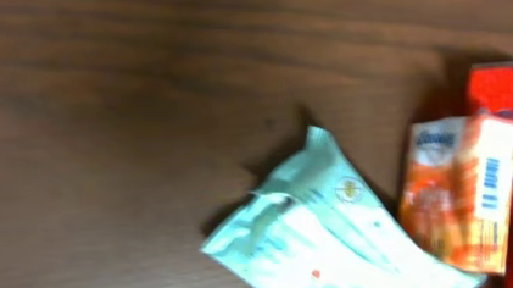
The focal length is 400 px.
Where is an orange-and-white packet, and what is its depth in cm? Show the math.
Position in the image: (453, 212)
Opposite edges: (449, 264), (465, 117)
Span in the image = sqrt((465 - 449)^2 + (264 - 117)^2) = 148 px
Actual span ≈ 7.2 cm
Depth = focal length * actual span / span in the image = 400 * 7.2 / 148 = 19.5 cm
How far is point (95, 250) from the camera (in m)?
0.188
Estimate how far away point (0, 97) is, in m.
0.180
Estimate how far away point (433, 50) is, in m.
0.239
